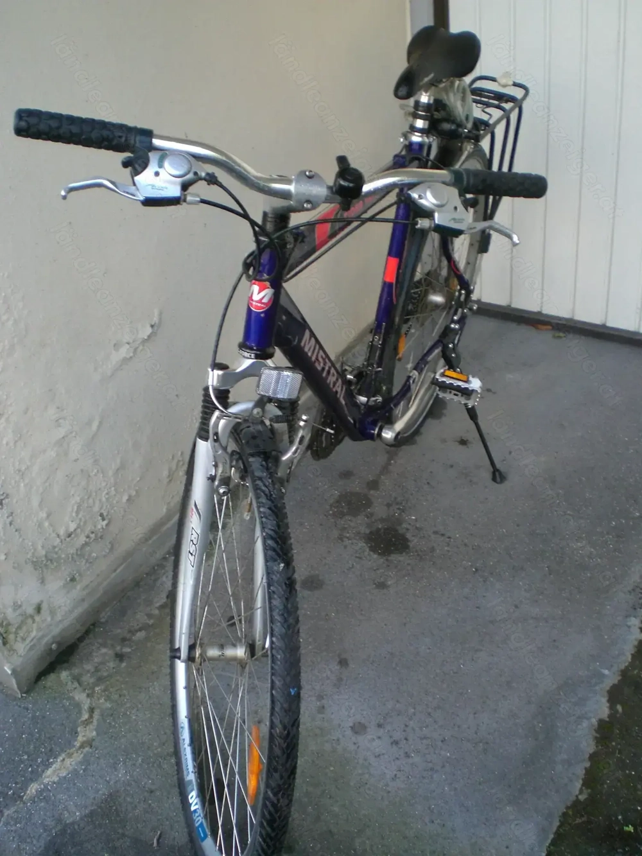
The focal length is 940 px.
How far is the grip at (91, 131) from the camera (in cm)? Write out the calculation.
Edges: (13, 121), (152, 143)
Actual span ≈ 14.3 cm
Span in the image = sqrt((152 - 13)^2 + (143 - 121)^2) = 141 px
Depth = focal length * actual span / span in the image = 940 * 14.3 / 141 = 95.3 cm
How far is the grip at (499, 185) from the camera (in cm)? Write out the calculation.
Edges: (453, 180), (547, 186)
Actual span ≈ 12.0 cm
Span in the image = sqrt((547 - 453)^2 + (186 - 180)^2) = 94 px
Depth = focal length * actual span / span in the image = 940 * 12.0 / 94 = 120.0 cm
